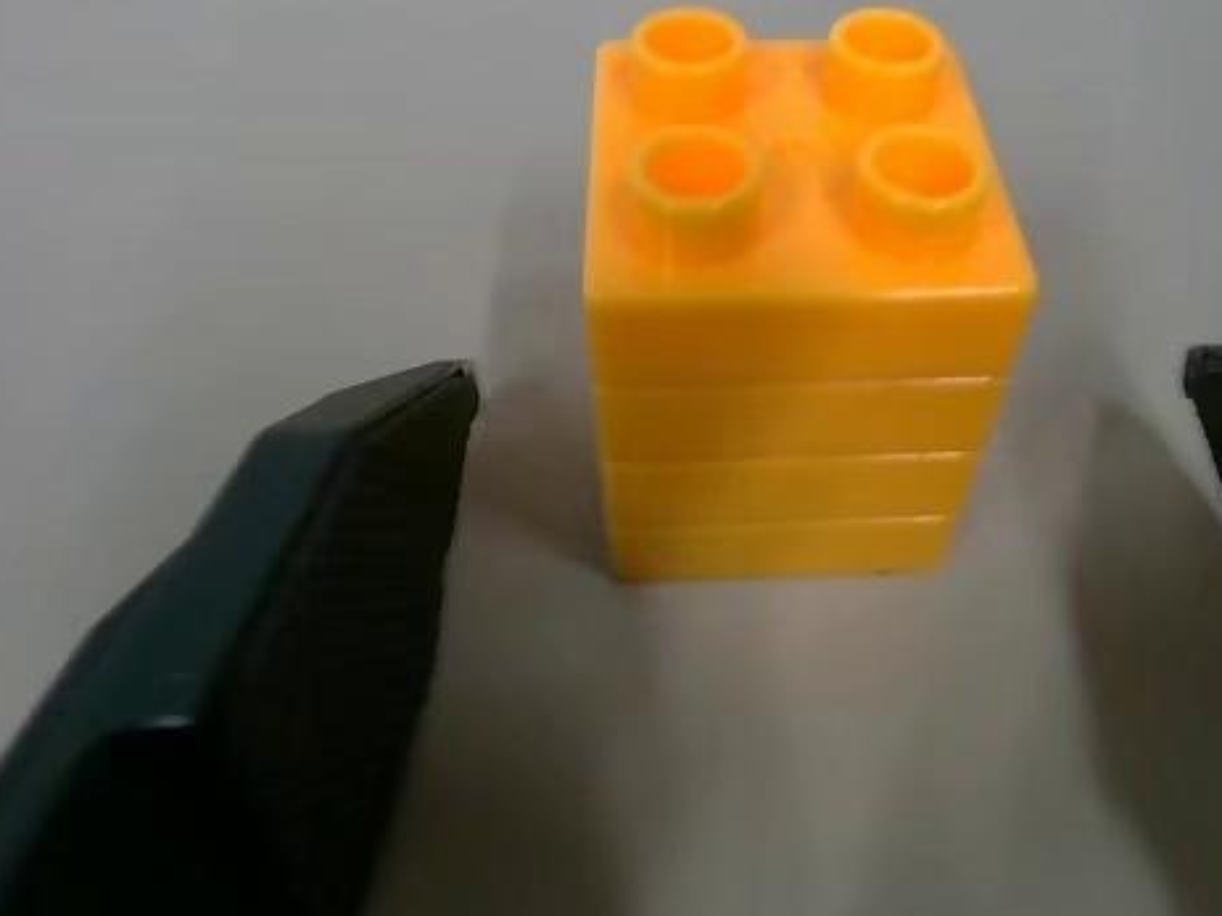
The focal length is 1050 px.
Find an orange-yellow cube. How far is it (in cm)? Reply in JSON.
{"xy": [798, 310], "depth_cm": 7.4}
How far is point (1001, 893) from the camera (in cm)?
8.1
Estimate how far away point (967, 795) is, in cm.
8.6
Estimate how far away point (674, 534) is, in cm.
9.2
